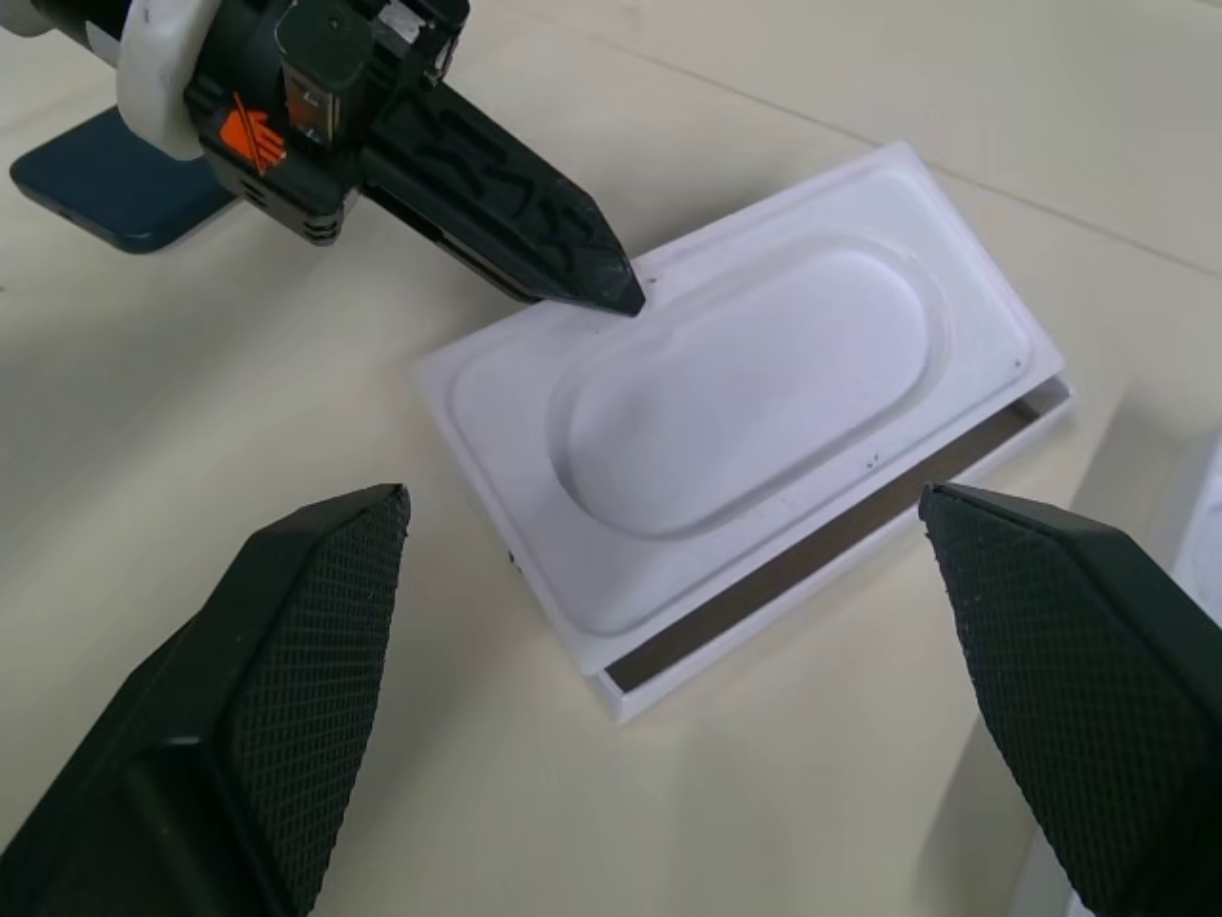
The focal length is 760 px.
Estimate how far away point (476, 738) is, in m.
0.17
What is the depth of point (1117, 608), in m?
0.07
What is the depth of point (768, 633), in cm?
18.4
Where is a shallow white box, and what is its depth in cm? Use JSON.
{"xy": [680, 467], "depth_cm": 18.9}
